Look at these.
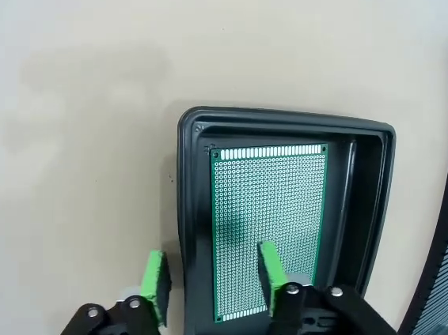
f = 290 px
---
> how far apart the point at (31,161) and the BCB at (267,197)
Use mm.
134 mm.
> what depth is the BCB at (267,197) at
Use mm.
170 mm.
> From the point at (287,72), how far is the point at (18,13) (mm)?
156 mm.
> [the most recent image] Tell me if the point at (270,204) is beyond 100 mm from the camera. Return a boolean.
True
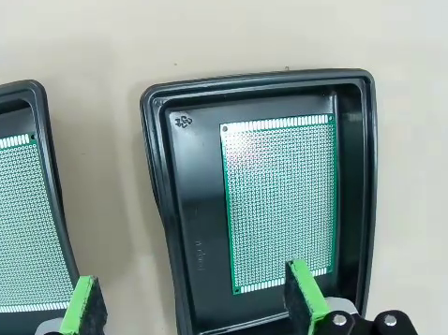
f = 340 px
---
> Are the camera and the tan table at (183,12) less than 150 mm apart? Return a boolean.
False
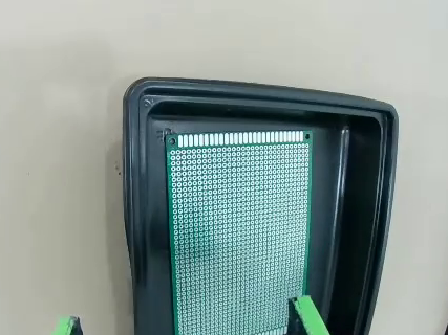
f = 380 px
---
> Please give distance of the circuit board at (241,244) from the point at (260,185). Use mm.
32 mm.
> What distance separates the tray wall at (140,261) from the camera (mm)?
139 mm.
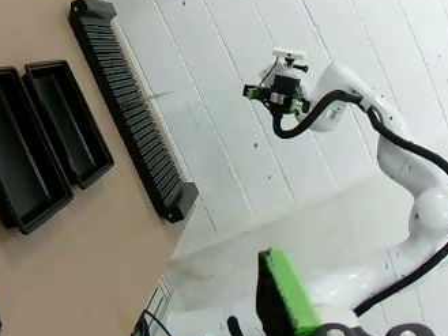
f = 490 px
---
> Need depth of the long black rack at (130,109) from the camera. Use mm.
969 mm.
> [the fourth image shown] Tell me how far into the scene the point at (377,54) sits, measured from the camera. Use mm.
1984 mm.
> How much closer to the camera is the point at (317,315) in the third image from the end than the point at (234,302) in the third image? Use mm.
89 mm.
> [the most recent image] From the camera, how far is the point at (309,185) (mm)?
2140 mm.
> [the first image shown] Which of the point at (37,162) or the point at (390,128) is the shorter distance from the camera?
The point at (37,162).
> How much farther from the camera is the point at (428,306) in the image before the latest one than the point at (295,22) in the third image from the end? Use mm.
71 mm.
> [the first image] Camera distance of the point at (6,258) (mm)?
122 mm.
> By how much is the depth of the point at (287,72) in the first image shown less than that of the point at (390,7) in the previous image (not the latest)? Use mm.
57 mm.
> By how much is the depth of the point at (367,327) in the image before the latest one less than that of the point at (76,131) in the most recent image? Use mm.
543 mm.
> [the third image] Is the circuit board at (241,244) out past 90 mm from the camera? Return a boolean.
True
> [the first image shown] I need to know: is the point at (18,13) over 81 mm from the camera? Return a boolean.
True
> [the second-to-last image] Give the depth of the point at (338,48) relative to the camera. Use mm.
204 mm.
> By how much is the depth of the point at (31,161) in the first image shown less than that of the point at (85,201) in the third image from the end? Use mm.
70 mm.
